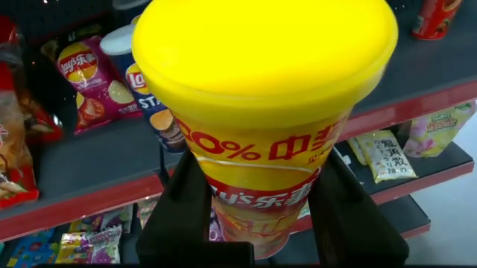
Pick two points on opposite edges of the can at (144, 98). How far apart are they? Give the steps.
Physical span ≈ 20.1 cm
Opposite edges: (115, 31), (168, 150)
Span in pixels = √((168 − 115)² + (150 − 31)²) = 130 px
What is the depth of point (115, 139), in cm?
49.0
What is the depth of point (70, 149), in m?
0.495
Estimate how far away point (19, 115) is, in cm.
46.7
